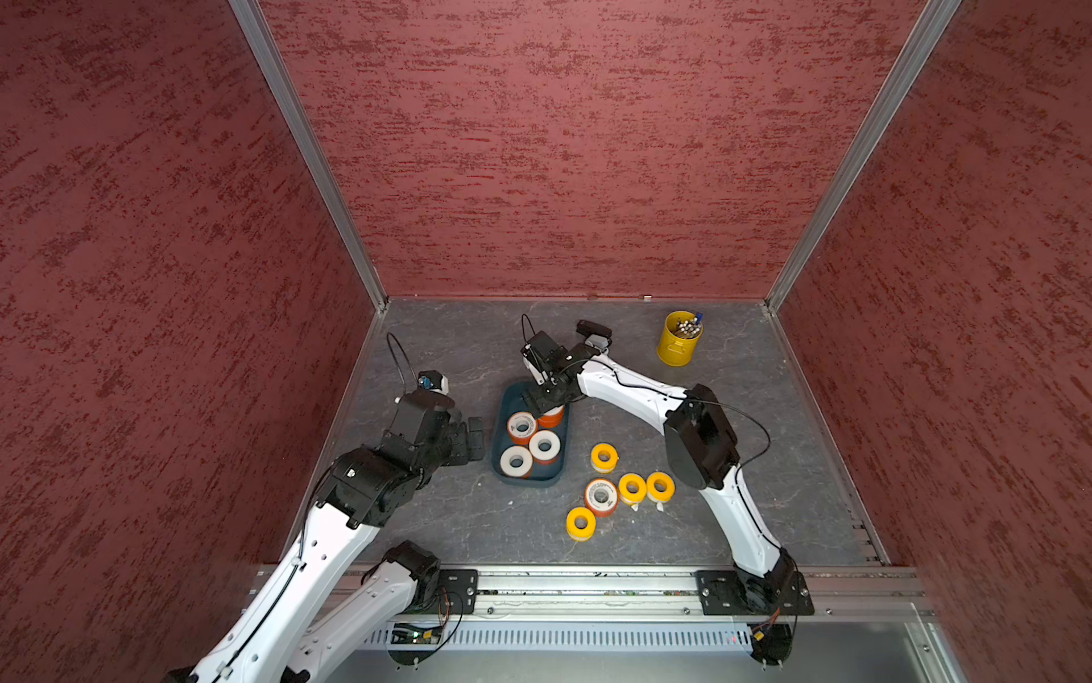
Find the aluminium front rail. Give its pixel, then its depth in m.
(503, 593), 0.768 m
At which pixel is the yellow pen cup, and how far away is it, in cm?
(682, 329), 94.3 cm
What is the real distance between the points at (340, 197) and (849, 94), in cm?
113.8
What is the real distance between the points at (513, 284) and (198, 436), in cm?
79.2
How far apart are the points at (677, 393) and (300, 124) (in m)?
0.916
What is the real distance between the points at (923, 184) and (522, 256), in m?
0.871
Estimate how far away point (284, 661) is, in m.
0.408
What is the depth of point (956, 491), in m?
0.697
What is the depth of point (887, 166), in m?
0.852
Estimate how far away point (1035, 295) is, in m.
0.583
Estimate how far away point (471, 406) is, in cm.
101.5
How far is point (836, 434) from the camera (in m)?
1.004
